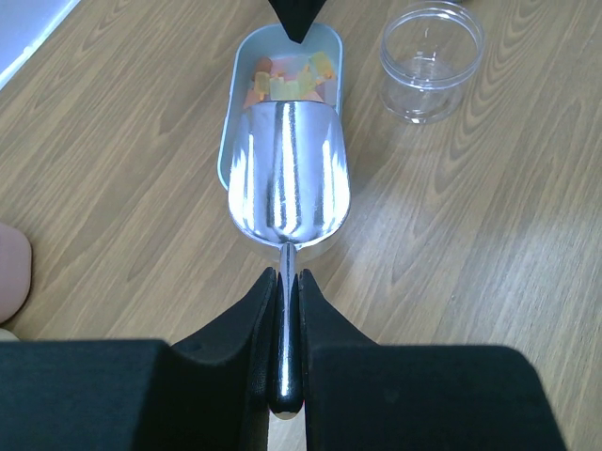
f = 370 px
pixel column 89, row 23 depth value (centimetres) ... 46
the silver scoop near column 289, row 178 depth value (centimetres) ... 17
pixel column 197, row 320 depth value (centimetres) ... 32
pixel column 507, row 253 depth value (centimetres) ... 30
pixel column 116, row 92 depth value (centimetres) ... 42
pixel column 45, row 273 depth value (centimetres) ... 36
range to pixel column 272, row 238 (centimetres) ... 16
estimated depth of pixel column 570, row 163 (centimetres) ... 31
